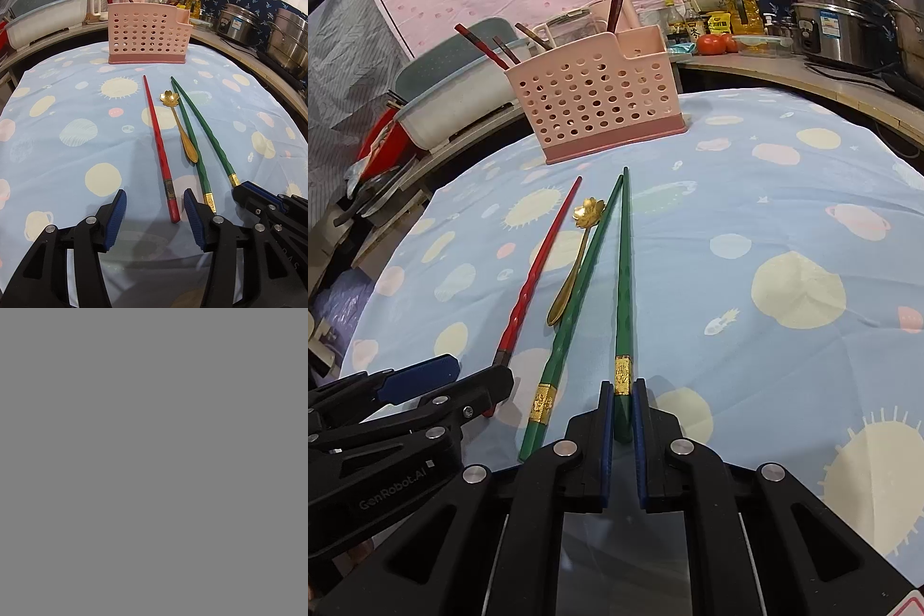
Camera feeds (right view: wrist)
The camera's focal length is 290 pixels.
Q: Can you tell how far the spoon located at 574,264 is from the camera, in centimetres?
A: About 19.7 cm.
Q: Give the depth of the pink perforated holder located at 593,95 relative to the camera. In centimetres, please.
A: About 27.3 cm.
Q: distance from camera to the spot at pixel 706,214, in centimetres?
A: About 19.0 cm.
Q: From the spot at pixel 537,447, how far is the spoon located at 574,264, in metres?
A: About 0.120 m.
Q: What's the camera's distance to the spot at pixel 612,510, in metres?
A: About 0.098 m.
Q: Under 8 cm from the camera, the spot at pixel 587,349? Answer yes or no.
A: No.
